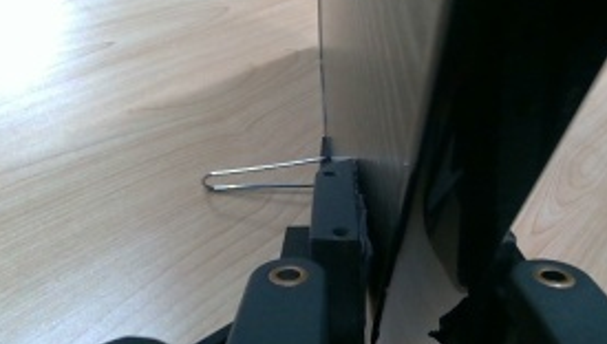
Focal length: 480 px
Which is further into the scene, the table at pixel (x=73, y=153) or pixel (x=497, y=323)? Answer in a sentence. The table at pixel (x=73, y=153) is the farther one.
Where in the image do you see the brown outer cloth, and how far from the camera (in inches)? I'd need a view that shows the brown outer cloth, and this one doesn't.
